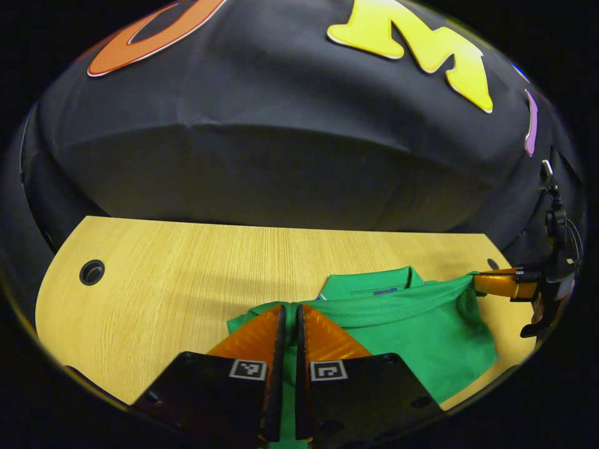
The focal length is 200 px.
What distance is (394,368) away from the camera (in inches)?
2.10

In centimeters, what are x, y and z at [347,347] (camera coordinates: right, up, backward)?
(2.5, -7.3, -8.3)

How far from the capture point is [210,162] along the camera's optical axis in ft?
0.73

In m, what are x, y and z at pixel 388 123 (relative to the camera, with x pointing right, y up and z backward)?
(0.113, 0.147, -0.206)

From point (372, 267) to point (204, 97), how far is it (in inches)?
13.20

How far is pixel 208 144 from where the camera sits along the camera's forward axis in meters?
0.21

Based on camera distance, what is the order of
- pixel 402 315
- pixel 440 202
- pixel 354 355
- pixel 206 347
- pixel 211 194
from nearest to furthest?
pixel 354 355, pixel 206 347, pixel 402 315, pixel 211 194, pixel 440 202

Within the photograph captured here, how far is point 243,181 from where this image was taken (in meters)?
0.25

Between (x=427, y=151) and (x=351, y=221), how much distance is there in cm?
18.0

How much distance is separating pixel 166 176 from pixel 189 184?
1.49 inches

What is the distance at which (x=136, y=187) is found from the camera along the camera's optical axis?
22.6 centimetres

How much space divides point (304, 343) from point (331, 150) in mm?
229

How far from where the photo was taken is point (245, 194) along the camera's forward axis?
0.27 metres

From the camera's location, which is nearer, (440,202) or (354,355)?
(354,355)

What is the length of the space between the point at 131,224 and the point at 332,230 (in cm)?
35.2

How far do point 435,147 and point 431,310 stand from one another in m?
0.26

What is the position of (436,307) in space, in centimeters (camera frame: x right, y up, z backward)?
(18.7, -12.6, -20.2)

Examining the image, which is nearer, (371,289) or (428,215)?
(371,289)

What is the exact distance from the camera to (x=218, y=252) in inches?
9.86

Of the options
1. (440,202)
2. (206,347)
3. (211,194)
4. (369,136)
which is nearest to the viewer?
(206,347)

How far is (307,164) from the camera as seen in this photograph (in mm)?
243

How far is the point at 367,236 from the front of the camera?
12.95 inches

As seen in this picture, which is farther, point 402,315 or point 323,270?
point 323,270
